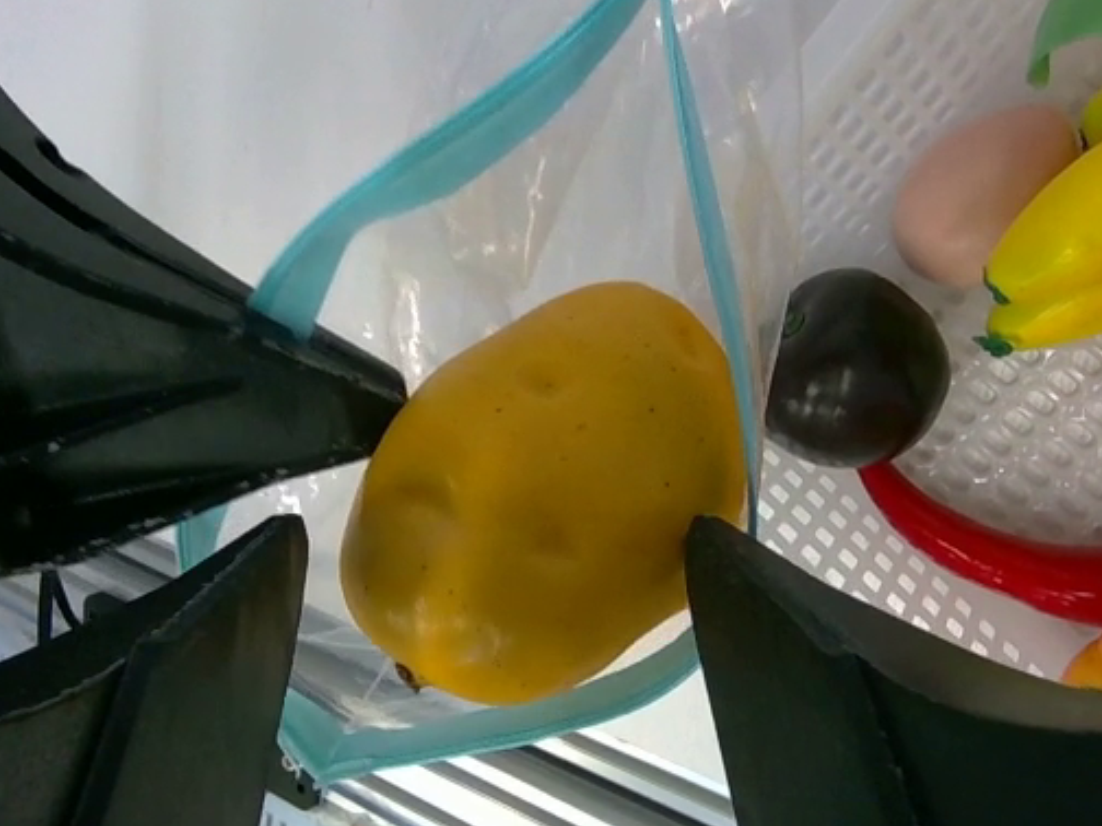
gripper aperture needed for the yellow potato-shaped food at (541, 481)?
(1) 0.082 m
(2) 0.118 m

1

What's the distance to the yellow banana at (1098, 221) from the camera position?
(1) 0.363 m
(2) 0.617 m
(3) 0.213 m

3

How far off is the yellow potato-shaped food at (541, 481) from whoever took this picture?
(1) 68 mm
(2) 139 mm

2

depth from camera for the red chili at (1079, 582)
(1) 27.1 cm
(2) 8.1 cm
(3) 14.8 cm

1

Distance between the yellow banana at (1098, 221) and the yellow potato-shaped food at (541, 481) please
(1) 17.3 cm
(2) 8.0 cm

1

